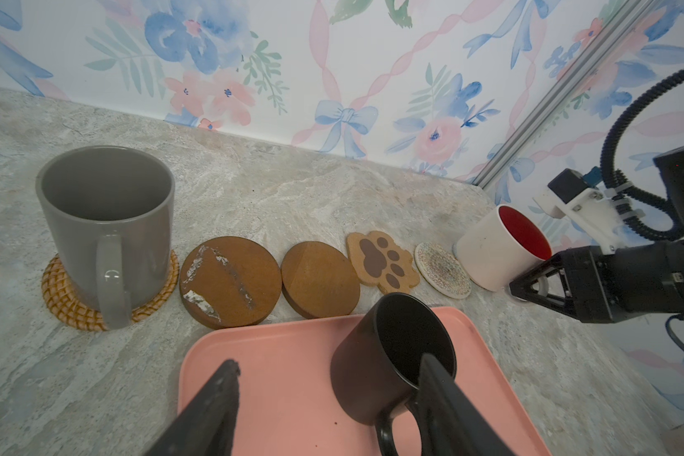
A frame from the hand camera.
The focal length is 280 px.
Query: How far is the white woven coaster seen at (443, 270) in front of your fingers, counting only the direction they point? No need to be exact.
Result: Around 12 inches to go.
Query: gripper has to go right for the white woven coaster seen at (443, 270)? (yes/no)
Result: Yes
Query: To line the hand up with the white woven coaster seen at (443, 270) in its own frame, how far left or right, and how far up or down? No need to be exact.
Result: It's 8 inches to the right and 8 inches down in the gripper's frame.
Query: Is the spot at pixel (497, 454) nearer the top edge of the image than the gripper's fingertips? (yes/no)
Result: No.
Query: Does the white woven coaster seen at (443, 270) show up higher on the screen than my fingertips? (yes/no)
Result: Yes.
